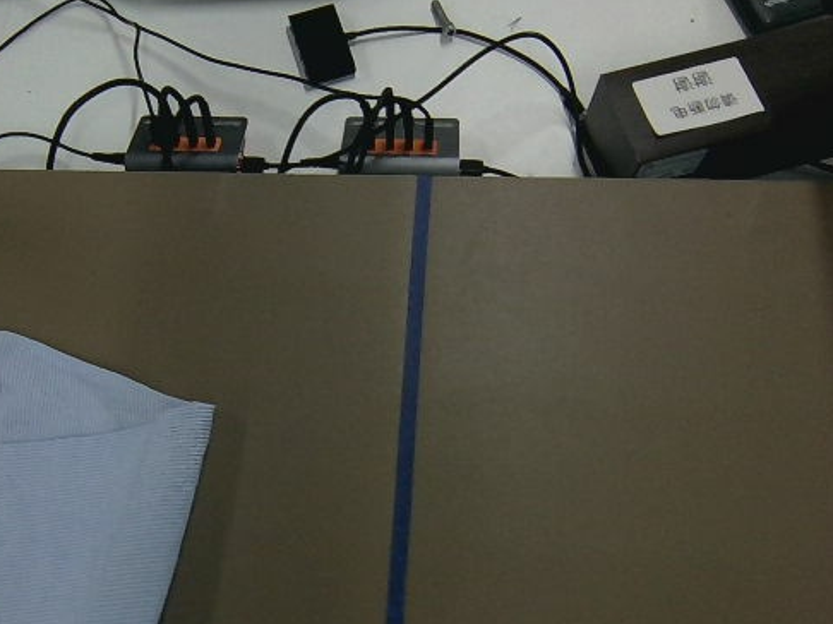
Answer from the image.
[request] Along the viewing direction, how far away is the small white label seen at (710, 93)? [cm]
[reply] 57.0 centimeters.
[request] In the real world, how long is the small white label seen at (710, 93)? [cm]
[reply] 7.9 centimeters.
